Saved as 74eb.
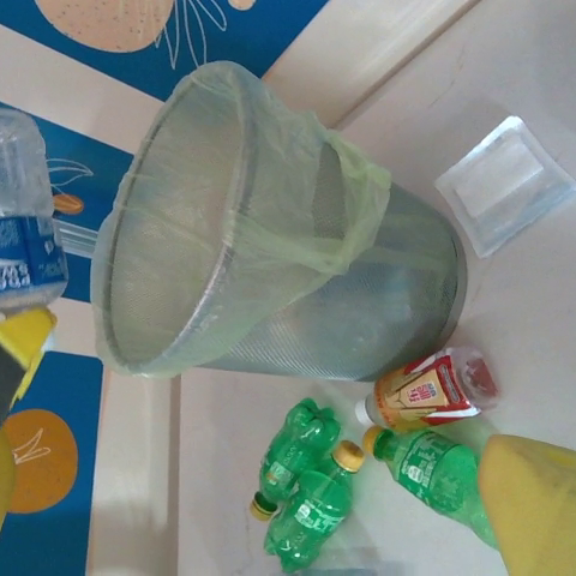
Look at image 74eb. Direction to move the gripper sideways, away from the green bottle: left.
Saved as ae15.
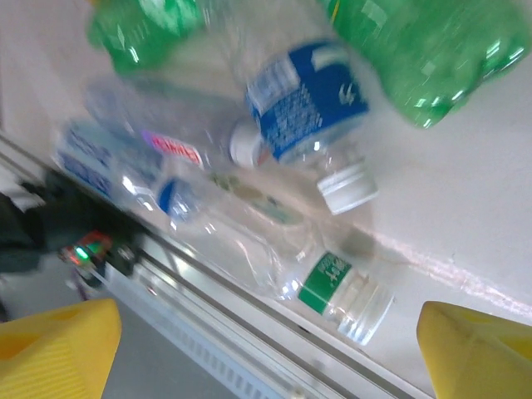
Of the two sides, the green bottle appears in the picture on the left.
